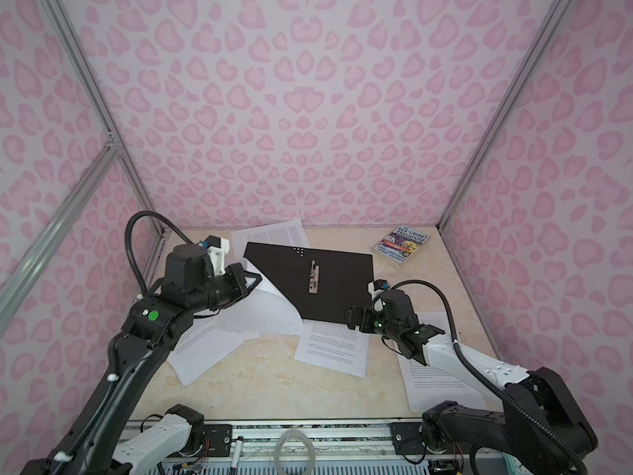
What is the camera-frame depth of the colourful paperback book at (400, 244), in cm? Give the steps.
Opposite edges: (388, 231), (413, 257)
Actual size: about 14.8 cm
Size in the image = sqrt((413 - 388)^2 + (257 - 231)^2) = 36 px
Focal length: about 300 px
Distance from the camera = focal length * actual size / size in the image = 300 * 14.8 / 36 = 123.3 cm
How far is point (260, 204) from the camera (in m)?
1.185
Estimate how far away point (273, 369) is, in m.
0.868
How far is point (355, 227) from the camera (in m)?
1.253
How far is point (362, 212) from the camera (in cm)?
122.5
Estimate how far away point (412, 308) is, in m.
0.685
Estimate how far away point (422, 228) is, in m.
1.248
